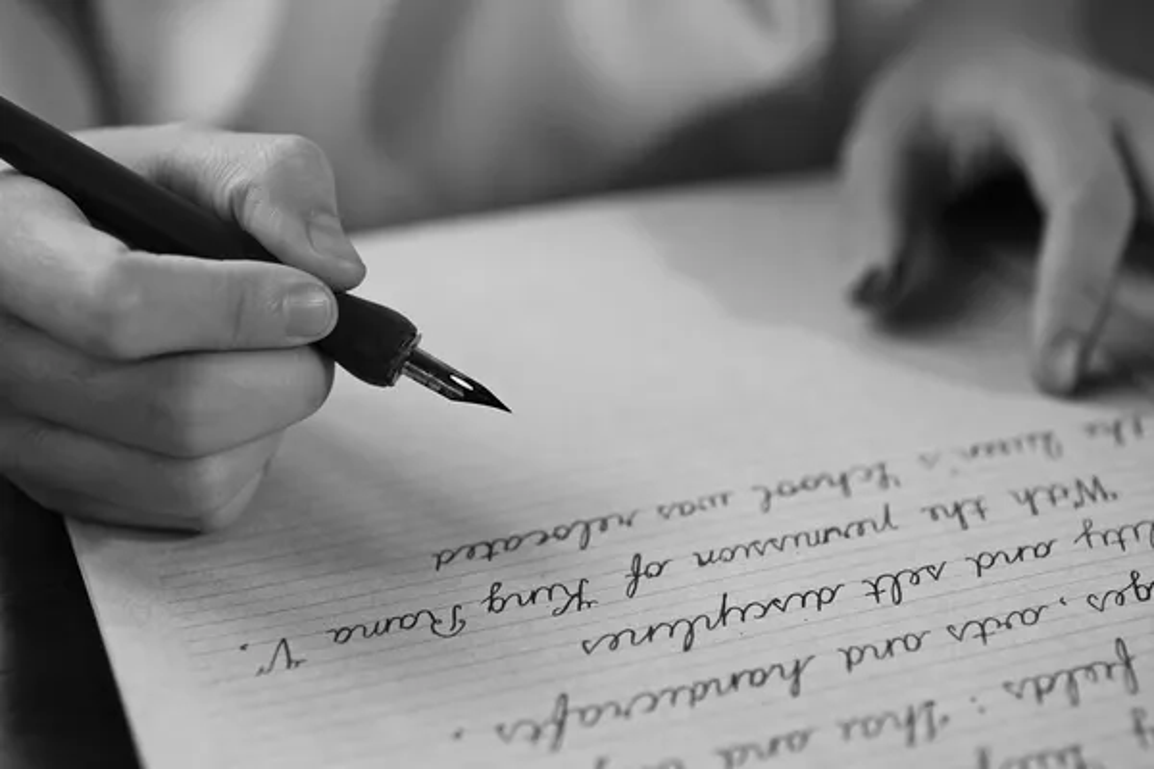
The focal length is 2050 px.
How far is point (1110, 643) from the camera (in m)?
0.35
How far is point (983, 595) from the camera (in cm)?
35.9
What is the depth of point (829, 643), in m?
0.35
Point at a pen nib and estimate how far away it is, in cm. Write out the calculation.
Location: (449, 381)
Edge pixels: (406, 362), (510, 412)
Span in the image = √((510 − 406)² + (412 − 362)²) = 115 px
Actual span ≈ 2.1 cm
Distance from the camera = focal length × actual span ÷ span in the image = 2050 × 2.1 ÷ 115 = 37.4 cm
